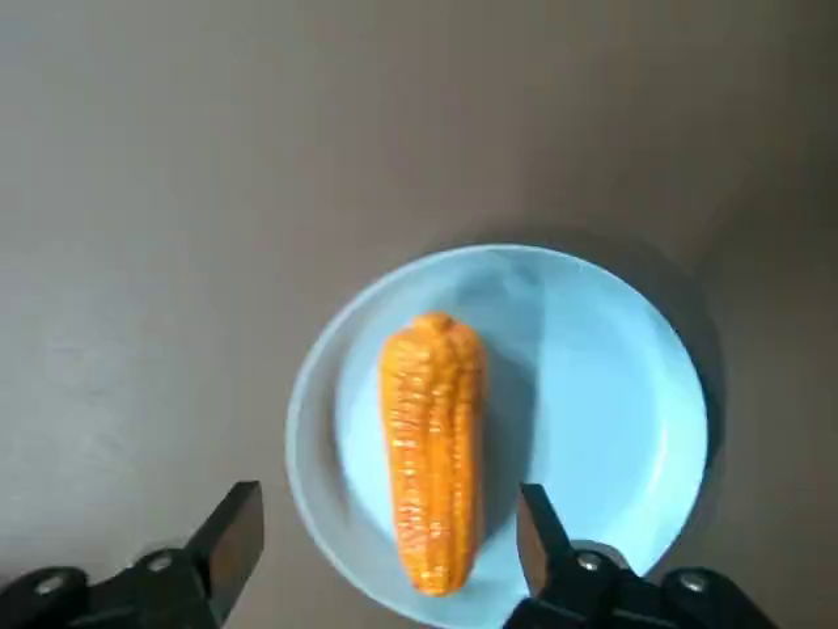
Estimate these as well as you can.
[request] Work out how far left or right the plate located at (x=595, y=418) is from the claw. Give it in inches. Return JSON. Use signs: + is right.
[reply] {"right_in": 3.5}
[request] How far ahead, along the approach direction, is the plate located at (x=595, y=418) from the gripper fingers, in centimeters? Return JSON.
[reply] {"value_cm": 8.0}
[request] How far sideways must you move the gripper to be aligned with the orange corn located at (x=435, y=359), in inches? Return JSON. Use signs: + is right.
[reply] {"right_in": 0.6}
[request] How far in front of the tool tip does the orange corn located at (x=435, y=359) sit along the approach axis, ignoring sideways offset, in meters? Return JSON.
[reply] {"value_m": 0.044}
